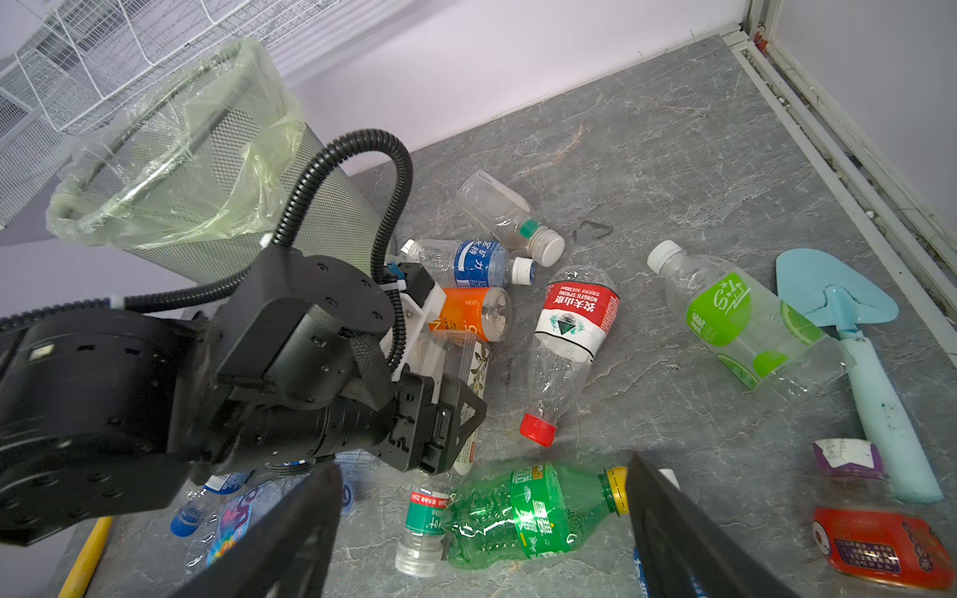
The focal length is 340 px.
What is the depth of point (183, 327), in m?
0.187
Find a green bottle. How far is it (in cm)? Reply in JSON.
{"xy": [530, 514], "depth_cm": 25.7}
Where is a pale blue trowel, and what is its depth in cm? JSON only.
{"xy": [822, 287], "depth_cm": 28.3}
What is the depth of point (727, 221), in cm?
36.7
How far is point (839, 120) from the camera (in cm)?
41.5
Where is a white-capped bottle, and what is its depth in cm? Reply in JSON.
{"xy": [493, 204], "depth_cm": 43.4}
